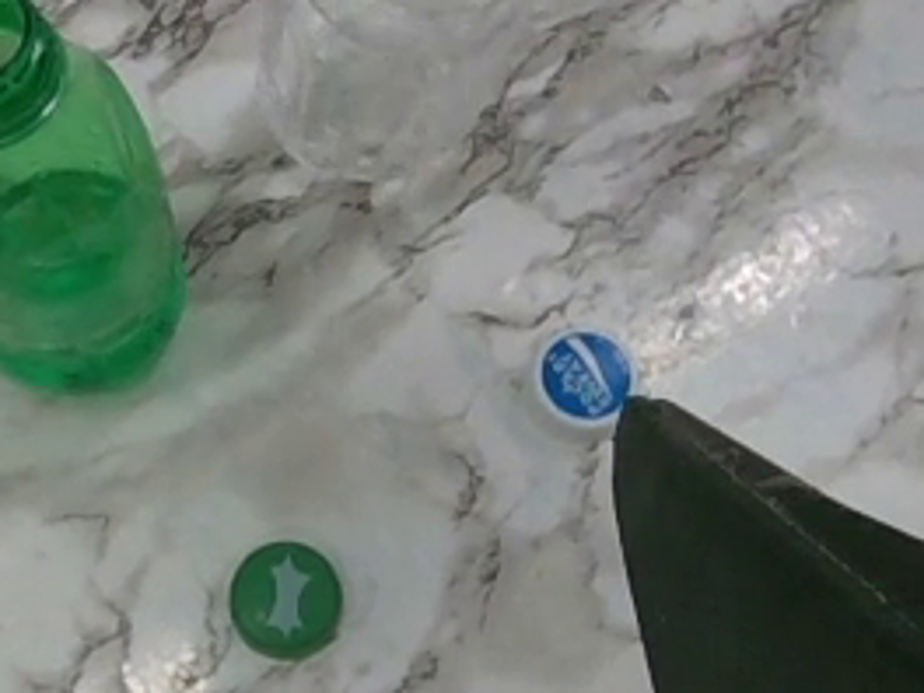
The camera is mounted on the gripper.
**Question:** In image pixels, stepping by dx = x of the green cap at pixel x=285, y=596 minus x of the green bottle at pixel x=19, y=159 moves you which way, right or left?
A) left
B) right
**Answer:** B) right

**Question:** A card covers exactly one half of the image, left or right. Which half must it be if the green cap at pixel x=285, y=596 is showing?
A) left
B) right
**Answer:** B) right

